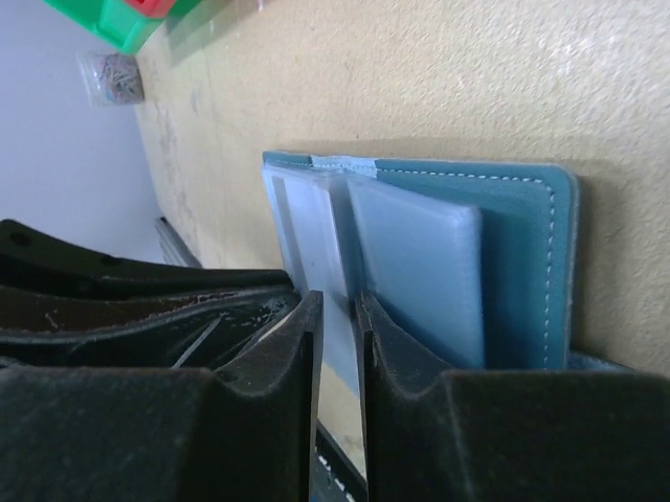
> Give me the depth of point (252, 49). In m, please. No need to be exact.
0.19 meters
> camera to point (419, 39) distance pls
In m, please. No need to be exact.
0.10 meters
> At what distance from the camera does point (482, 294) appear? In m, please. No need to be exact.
0.10 meters
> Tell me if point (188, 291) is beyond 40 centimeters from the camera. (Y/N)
N
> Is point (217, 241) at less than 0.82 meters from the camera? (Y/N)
Y
